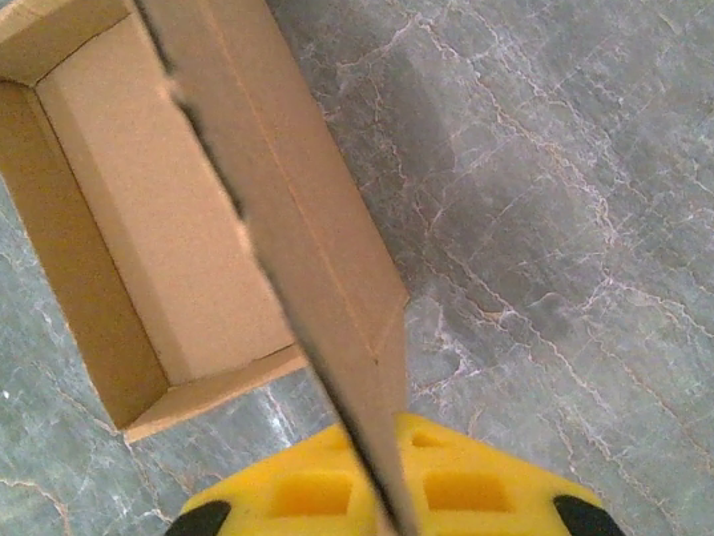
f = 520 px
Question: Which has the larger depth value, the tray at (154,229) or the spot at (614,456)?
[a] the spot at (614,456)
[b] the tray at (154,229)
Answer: [b] the tray at (154,229)

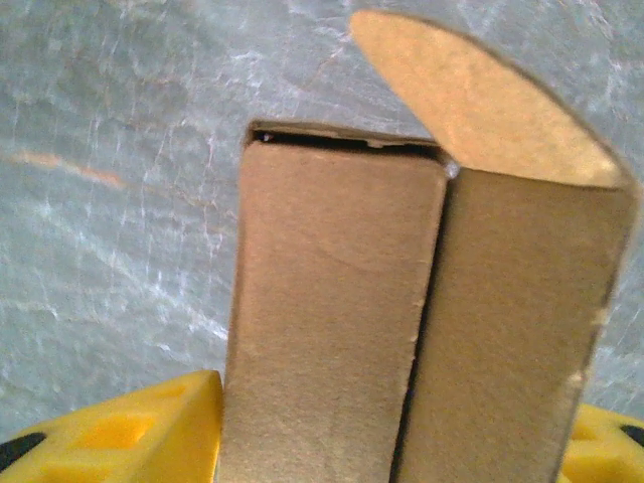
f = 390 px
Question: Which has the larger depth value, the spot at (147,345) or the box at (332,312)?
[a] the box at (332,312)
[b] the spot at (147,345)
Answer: [b] the spot at (147,345)

